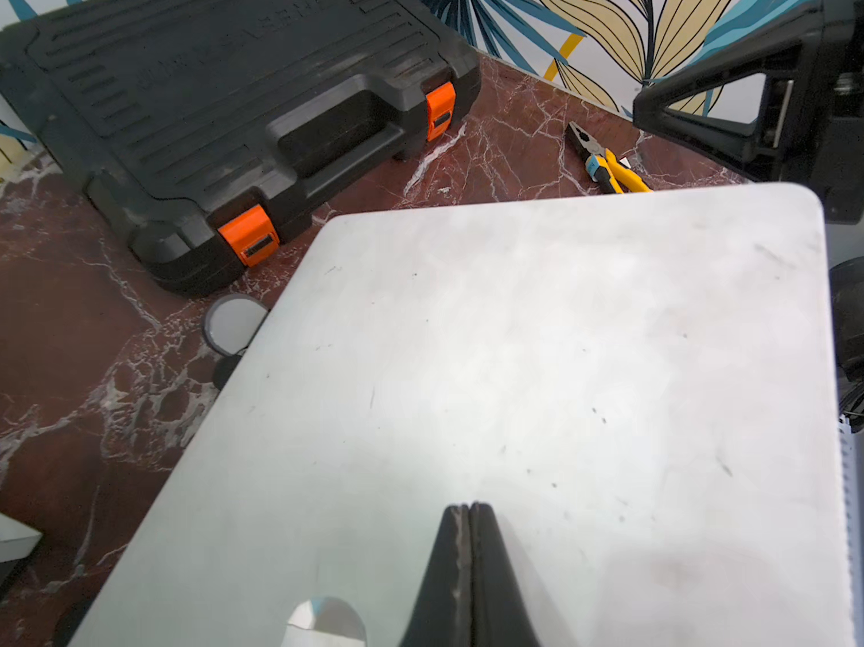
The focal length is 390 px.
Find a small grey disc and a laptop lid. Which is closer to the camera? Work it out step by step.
Small grey disc: pixel (232, 322), depth ≈ 18.8 cm
Laptop lid: pixel (542, 346), depth ≈ 12.9 cm
Depths: 12.9 < 18.8
Closer: laptop lid
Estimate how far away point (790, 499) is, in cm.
8.5
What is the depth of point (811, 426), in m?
0.091
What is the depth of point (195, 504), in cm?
14.8
